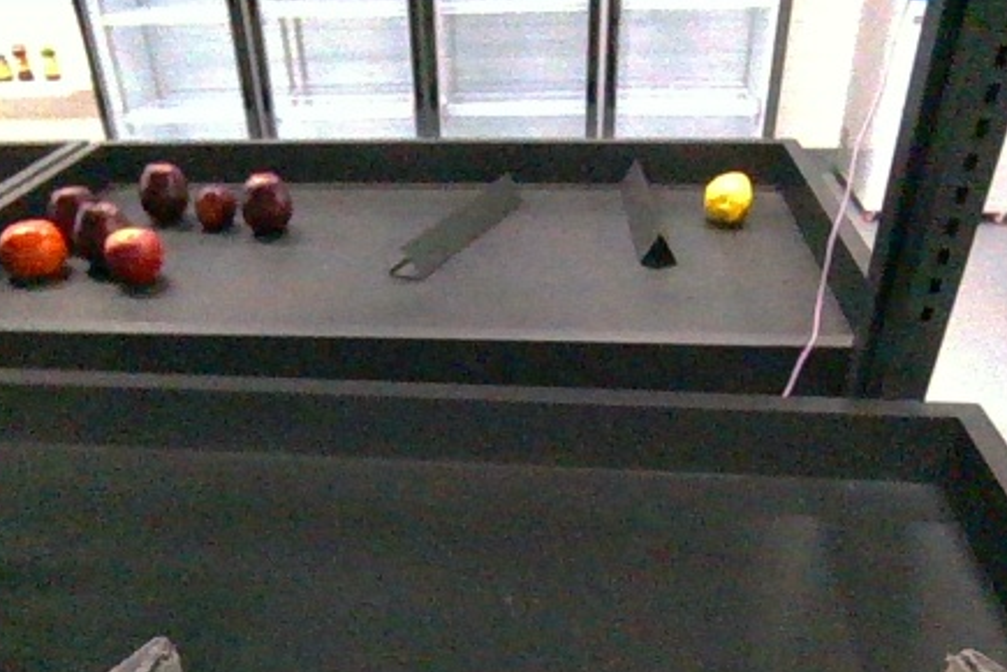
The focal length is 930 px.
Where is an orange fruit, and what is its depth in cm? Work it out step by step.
Position in the image: (33, 251)
Endpoints: (32, 221), (32, 279)
Size in the image = 279 − 221 = 58 px
Actual size ≈ 8.0 cm
Distance from the camera = focal length × actual size / size in the image = 930 × 8.0 / 58 = 128.3 cm
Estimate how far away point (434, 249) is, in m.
1.278
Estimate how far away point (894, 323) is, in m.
0.804
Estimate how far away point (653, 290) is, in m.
1.167
